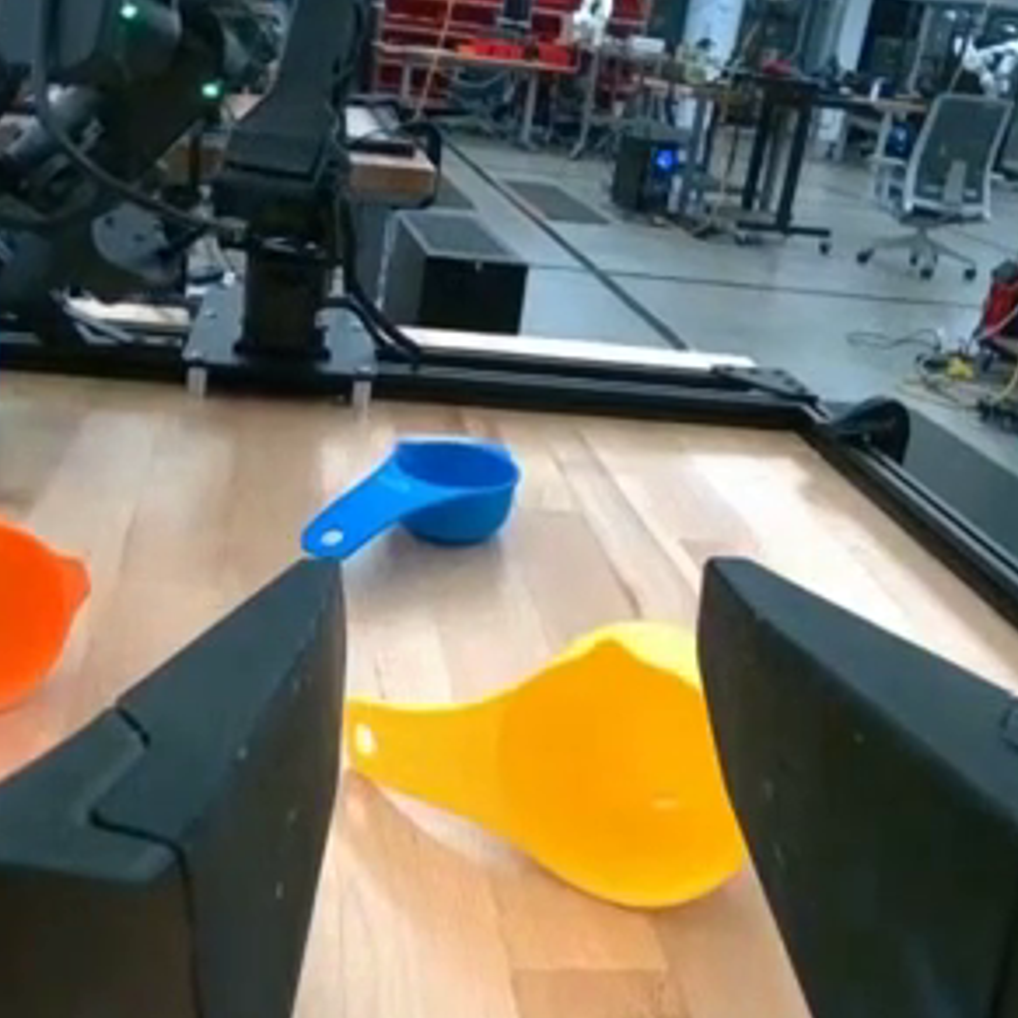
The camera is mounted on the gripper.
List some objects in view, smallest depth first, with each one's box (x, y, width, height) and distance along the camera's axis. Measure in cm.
yellow measuring cup: [343, 623, 402, 287]; 34.6 cm
blue measuring cup: [301, 437, 220, 123]; 54.7 cm
gray office chair: [857, 94, 154, 186]; 530.2 cm
black computer tower: [612, 126, 70, 87]; 547.0 cm

